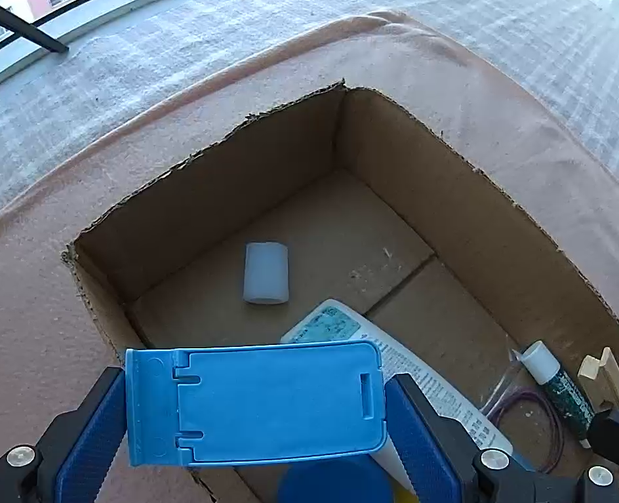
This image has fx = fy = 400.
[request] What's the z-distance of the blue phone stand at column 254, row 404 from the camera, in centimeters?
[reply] 10.7 centimeters
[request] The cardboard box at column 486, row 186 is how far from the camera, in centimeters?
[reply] 17.8 centimeters
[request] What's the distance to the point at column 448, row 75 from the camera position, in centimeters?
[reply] 32.1 centimeters
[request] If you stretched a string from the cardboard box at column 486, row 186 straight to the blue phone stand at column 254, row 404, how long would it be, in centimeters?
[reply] 14.3 centimeters
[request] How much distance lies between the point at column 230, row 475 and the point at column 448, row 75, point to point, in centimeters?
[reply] 34.2 centimeters
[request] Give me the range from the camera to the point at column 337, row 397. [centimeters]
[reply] 11.2 centimeters
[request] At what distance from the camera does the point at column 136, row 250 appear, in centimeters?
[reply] 17.2 centimeters
